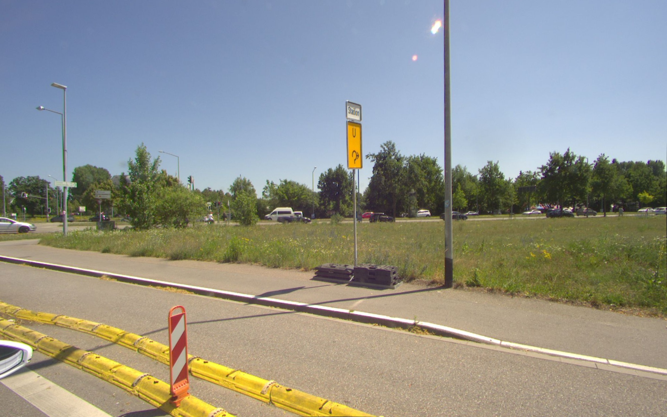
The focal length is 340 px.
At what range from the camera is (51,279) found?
27.4 feet

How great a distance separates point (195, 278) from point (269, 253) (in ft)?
7.50

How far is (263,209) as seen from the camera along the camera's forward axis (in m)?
73.3

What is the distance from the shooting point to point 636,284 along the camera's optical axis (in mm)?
6212

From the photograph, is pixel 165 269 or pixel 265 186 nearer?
pixel 165 269

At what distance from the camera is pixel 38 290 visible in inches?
282

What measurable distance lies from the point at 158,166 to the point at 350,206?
56.4 m

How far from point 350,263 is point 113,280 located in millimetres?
5816

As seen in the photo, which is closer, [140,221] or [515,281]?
[515,281]

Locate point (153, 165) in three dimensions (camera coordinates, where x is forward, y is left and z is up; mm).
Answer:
(25355, 13425, 3550)

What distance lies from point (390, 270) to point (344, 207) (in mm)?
70433

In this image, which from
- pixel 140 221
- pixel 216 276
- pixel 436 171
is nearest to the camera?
pixel 216 276

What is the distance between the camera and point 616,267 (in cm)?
694

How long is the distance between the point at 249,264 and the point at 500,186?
3202 inches

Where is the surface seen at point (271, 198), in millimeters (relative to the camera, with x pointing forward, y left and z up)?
(69814, 12685, 3270)

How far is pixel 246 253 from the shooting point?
33.2 ft

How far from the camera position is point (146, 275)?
324 inches

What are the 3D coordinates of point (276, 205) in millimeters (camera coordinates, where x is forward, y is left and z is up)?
(72210, 12144, 1807)

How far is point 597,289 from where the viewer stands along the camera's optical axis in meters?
5.59

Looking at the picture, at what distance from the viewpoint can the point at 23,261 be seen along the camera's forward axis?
1160 cm

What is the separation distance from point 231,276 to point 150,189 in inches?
826

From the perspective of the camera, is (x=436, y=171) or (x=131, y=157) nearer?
(x=131, y=157)

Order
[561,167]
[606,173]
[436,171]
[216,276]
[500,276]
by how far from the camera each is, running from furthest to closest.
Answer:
[436,171], [606,173], [561,167], [216,276], [500,276]
